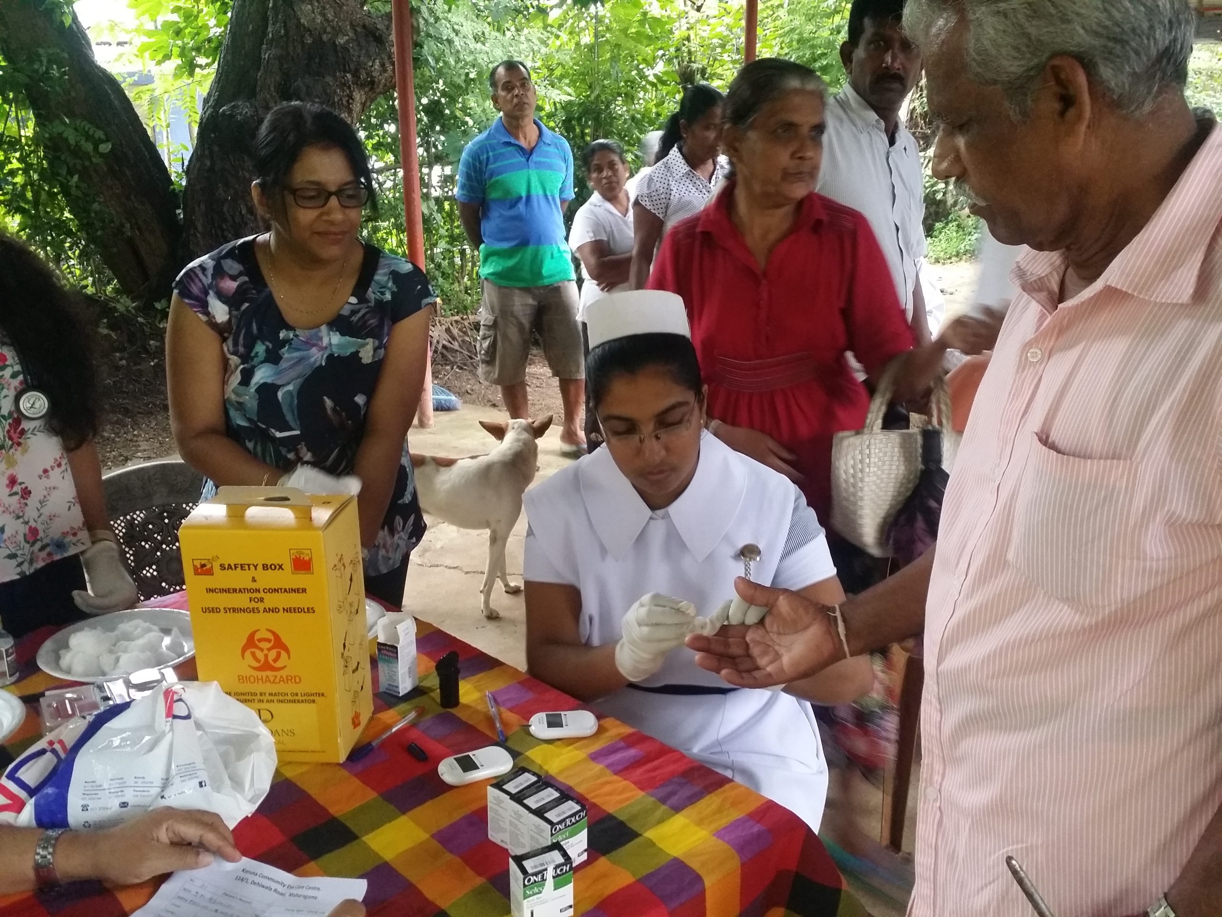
### Quick sanity check: the woven white handbag at pixel (x=882, y=466) more than 140 cm out from the camera?
[A] Yes [B] No
A

### what's the real distance the spot at pixel (x=710, y=562) to the white nurse cap at pixel (x=636, y=315)
[A] 12 cm [B] 40 cm [C] 22 cm
B

### Depth to the white nurse cap at pixel (x=636, y=315), please.
[A] 354 cm [B] 77 cm [C] 213 cm [D] 128 cm
C

### What's the camera depth reading for the spot at pixel (x=1058, y=109)?
[A] 131 cm [B] 81 cm
A

### Out of the spot at pixel (x=598, y=617) and the spot at pixel (x=255, y=580), which one is the farther away?
[A] the spot at pixel (x=598, y=617) [B] the spot at pixel (x=255, y=580)
A

### Tell me how far into the scene the spot at pixel (x=710, y=562) sits, measured from the camera.
[A] 66 cm [B] 117 cm [C] 206 cm [D] 362 cm
C

### What distance separates the spot at pixel (x=1058, y=109) from the woven white handbag at pixel (x=882, y=466)?
[A] 225 cm [B] 114 cm [C] 58 cm [D] 29 cm
B

